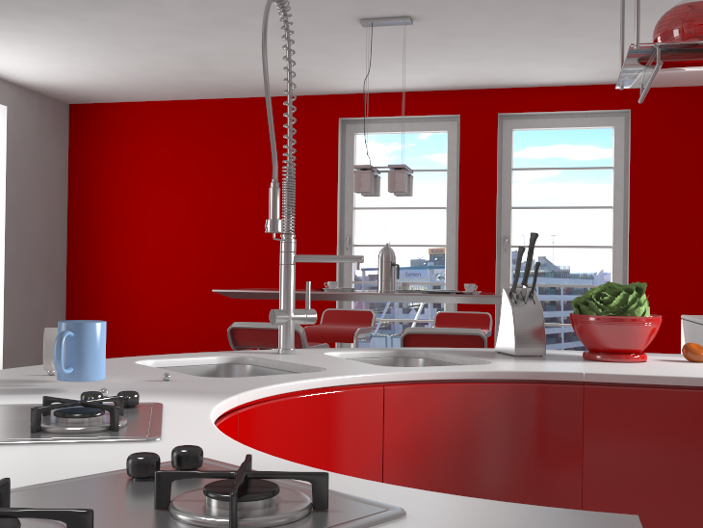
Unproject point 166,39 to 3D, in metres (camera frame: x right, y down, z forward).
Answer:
(-1.20, -1.45, 5.53)

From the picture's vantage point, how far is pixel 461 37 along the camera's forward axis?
539cm

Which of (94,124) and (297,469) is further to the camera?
(94,124)

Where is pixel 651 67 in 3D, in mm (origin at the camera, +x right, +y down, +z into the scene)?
(759, -496, 2178)

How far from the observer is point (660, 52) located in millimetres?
2001

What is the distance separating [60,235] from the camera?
7536 mm

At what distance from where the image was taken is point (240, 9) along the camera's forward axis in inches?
192

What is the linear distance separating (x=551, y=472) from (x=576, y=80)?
5122mm

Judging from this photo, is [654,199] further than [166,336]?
No

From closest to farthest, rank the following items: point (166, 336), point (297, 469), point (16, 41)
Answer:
point (297, 469) → point (16, 41) → point (166, 336)

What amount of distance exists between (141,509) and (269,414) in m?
0.86

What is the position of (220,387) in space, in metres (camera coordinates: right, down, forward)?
(-0.24, 0.22, 1.53)

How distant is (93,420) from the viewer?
3.56 ft

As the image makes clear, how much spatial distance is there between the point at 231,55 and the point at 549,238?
285cm

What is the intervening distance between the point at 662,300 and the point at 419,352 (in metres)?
4.64

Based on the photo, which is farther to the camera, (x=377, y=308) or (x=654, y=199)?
(x=377, y=308)

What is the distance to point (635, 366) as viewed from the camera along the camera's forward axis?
204cm

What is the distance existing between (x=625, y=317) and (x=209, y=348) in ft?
18.3

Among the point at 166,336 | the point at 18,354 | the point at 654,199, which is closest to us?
the point at 654,199

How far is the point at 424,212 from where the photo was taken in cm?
705

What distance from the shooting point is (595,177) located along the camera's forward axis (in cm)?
675

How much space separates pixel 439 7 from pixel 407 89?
208 centimetres

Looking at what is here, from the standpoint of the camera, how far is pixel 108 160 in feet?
24.8
